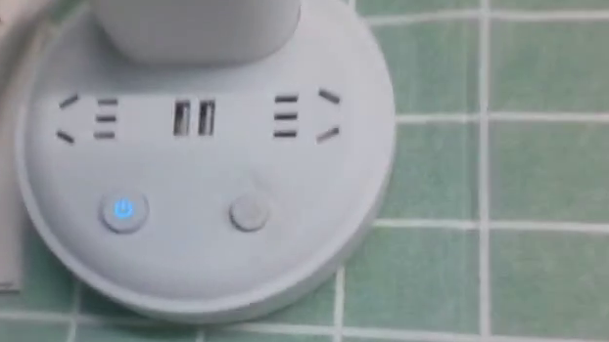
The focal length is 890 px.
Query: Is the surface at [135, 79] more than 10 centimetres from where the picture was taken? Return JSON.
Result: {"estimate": true}
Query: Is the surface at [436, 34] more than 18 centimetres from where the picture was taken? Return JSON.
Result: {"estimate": true}
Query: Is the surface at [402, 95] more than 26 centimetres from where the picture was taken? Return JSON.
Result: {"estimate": true}
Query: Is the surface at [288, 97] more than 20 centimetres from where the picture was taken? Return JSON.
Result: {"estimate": true}
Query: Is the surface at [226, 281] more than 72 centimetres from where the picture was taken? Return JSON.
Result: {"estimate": false}
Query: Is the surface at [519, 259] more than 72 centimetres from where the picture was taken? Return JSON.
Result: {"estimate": false}
